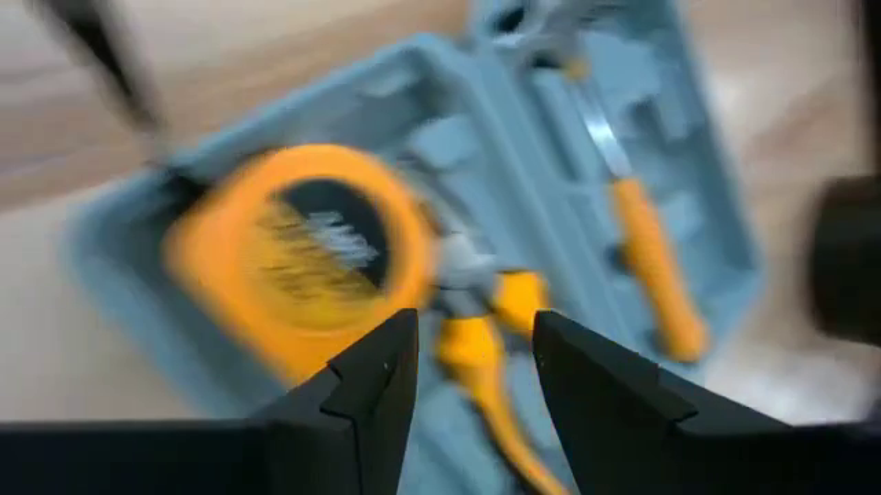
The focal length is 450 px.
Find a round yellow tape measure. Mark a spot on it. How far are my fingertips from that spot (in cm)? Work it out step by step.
Where the fingertips would meet: pixel (485, 329), depth ≈ 11.0 cm
Round yellow tape measure: pixel (298, 249), depth ≈ 11.4 cm
Forward = object depth − fingertip depth = 11.4 − 11.0 = 0.4 cm
Right of the fingertips ≈ -4.8 cm
Down from the fingertips ≈ -2.0 cm
Straight-line distance = √(forward² + right² + down²) = √(0.4² + (-4.8)² + (-2.0)²) = 5.2 cm
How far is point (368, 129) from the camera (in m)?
0.145
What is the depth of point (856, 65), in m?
0.379
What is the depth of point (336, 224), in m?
0.119
